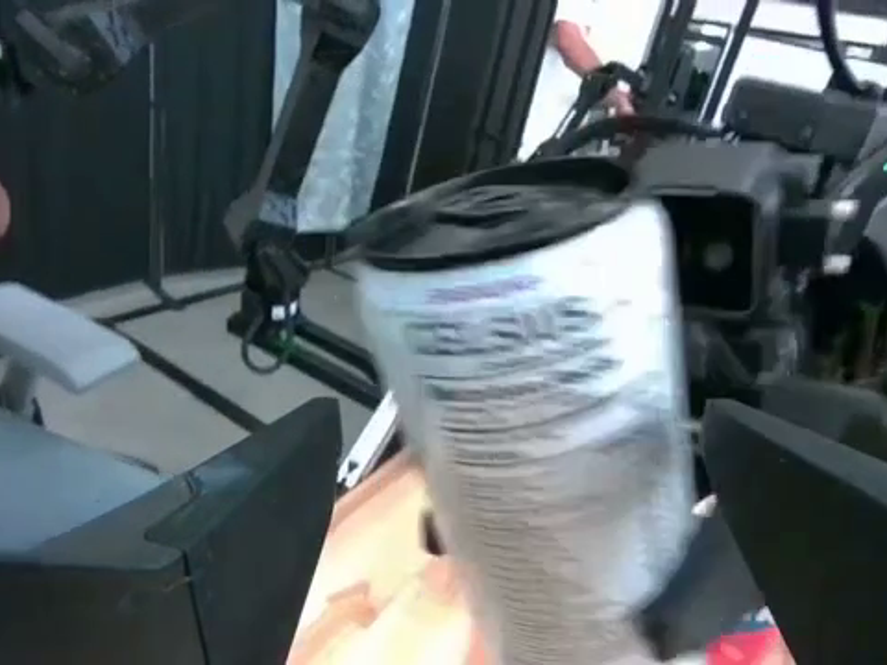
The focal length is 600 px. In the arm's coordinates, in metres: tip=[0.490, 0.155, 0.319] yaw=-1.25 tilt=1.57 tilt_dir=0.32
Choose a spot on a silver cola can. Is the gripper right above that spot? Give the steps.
Silver cola can: pixel (518, 276)
Spot straight below the gripper: (538, 428)
Error right in the picture ≈ -0.012 m
Error up in the picture ≈ -0.008 m, ignoring height (the point only appears above the landing spot because of the viewpoint)
Picture right, in the arm's axes = (cos(yaw), sin(yaw)) = (cos(-1.25), sin(-1.25)) = (0.315, -0.949)
Picture up, in the arm's axes = (-sin(yaw), cos(yaw)) = (0.949, 0.315)
Move = error right × picture right + error up × picture up = -0.012 × (0.315, -0.949) + (-0.008) × (0.949, 0.315) = (-0.011, 0.009) m
Target = tip + move = (0.490, 0.155) + (-0.011, 0.009) = (0.479, 0.164) m
Length of the move = √((-0.011)² + 0.009²) = 0.014 m
Lined up (within 0.02 m)? 0.014 < 0.02, so yes
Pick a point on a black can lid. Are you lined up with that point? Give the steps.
Black can lid: pixel (498, 213)
Spot straight below the gripper: (538, 428)
Error right in the picture ≈ -0.016 m
Error up in the picture ≈ 0.011 m
Picture right, in the arm's axes = (cos(yaw), sin(yaw)) = (cos(-1.25), sin(-1.25)) = (0.315, -0.949)
Picture up, in the arm's axes = (-sin(yaw), cos(yaw)) = (0.949, 0.315)
Move = error right × picture right + error up × picture up = -0.016 × (0.315, -0.949) + 0.011 × (0.949, 0.315) = (0.005, 0.019) m
Target = tip + move = (0.490, 0.155) + (0.005, 0.019) = (0.495, 0.174) m
Length of the move = √(0.005² + 0.019²) = 0.01965 m
Lined up (within 0.02 m)? 0.01965 < 0.02, so yes
